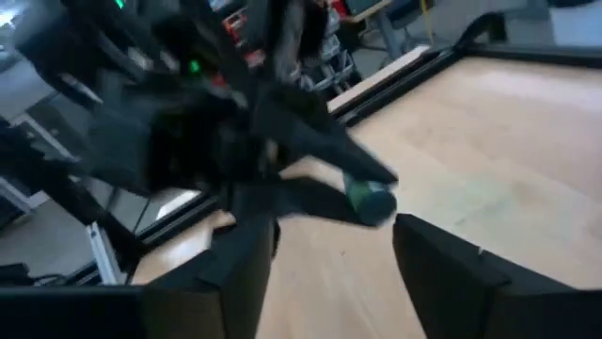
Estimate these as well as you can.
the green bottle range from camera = 14.1 centimetres
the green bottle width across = 2.4 centimetres
